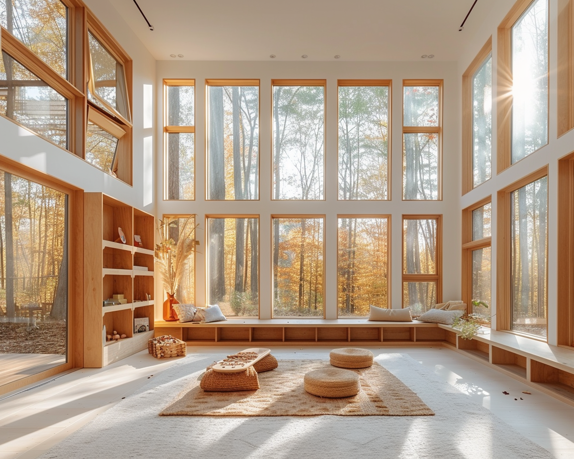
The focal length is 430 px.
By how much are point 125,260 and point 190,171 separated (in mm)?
2409

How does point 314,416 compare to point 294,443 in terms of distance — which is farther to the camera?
point 314,416

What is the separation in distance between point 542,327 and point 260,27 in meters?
5.73

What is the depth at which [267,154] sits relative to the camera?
25.8 ft

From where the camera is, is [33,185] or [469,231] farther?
[469,231]

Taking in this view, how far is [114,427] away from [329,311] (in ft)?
15.9

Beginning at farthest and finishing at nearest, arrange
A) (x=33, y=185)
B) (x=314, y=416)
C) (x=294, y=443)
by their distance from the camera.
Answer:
(x=33, y=185) → (x=314, y=416) → (x=294, y=443)

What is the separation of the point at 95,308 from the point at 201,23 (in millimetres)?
4486

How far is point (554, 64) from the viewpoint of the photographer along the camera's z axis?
4.80 m

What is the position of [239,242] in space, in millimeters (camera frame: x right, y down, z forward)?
(-857, 230, 7855)

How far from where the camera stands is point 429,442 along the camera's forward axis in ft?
9.71

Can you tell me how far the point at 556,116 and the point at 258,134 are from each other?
4786 mm

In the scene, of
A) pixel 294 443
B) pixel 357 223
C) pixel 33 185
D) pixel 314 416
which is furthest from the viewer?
pixel 357 223

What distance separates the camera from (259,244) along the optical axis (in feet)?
25.5

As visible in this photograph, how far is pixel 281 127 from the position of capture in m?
8.02

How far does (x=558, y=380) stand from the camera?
450 cm

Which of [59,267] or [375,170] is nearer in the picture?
[59,267]

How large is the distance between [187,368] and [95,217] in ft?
7.09

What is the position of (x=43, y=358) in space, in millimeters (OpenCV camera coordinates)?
(-2624, 1388, 4652)

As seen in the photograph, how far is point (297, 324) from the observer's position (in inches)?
276

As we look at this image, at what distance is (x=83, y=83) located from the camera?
213 inches

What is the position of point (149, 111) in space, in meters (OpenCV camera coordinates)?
(-2.41, -2.07, 7.59)

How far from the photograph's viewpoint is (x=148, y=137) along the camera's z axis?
7504 millimetres
